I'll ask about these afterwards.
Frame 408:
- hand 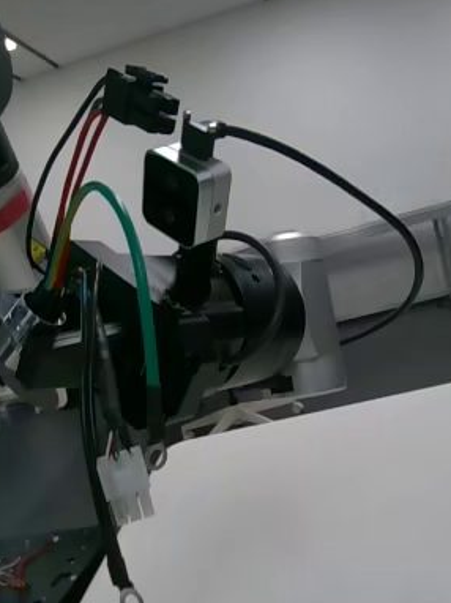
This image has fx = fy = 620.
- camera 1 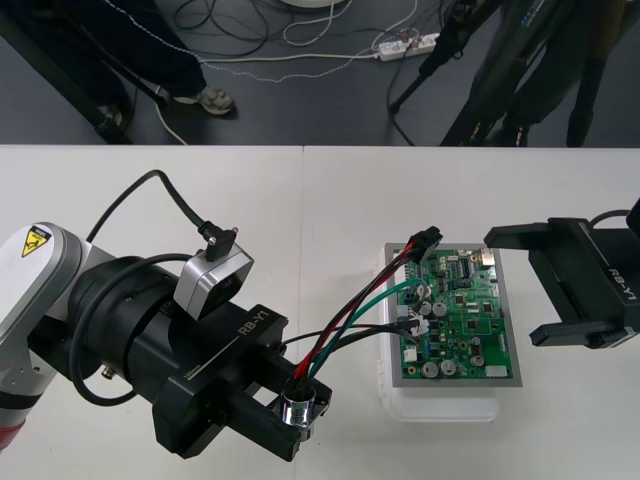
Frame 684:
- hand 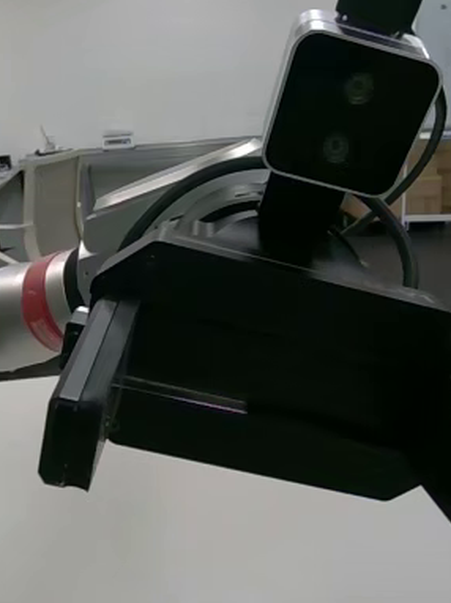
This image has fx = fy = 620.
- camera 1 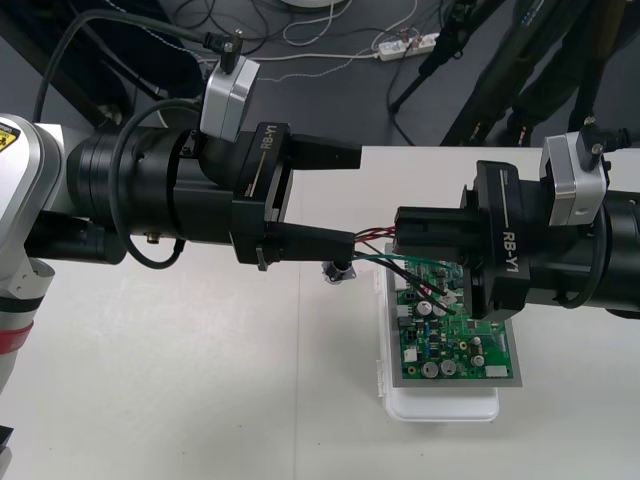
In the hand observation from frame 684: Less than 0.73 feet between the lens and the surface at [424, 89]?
yes
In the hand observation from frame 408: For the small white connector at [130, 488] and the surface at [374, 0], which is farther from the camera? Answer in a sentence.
The more distant is the surface at [374, 0].
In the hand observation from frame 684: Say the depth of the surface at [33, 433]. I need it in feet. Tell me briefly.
Depth: 3.1 feet.
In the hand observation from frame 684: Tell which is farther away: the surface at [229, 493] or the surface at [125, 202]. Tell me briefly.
The surface at [229, 493], by depth.
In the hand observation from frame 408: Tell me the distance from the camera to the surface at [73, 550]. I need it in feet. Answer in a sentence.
Its depth is about 6.9 feet.
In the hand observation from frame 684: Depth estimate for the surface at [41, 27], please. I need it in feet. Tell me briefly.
Around 14.4 feet.
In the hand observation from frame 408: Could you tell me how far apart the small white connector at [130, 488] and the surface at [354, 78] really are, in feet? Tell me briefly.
Estimated: 16.2 feet.
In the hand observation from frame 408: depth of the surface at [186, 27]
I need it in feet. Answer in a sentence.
The depth is 16.0 feet.
